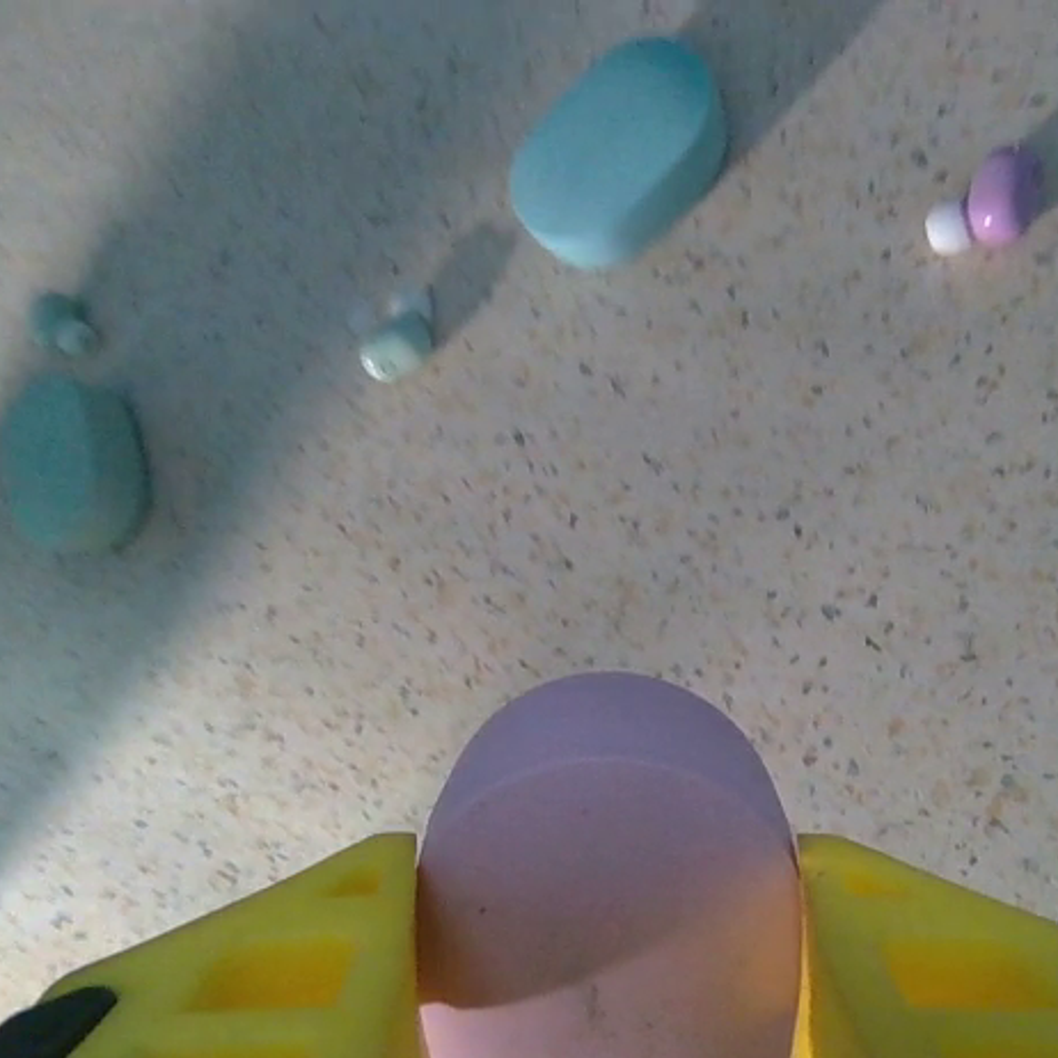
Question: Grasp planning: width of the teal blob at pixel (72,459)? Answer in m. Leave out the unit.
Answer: 0.045

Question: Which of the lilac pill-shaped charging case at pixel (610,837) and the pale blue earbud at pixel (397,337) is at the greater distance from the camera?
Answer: pale blue earbud

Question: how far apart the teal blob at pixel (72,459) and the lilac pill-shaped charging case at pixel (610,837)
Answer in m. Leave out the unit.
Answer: 0.268

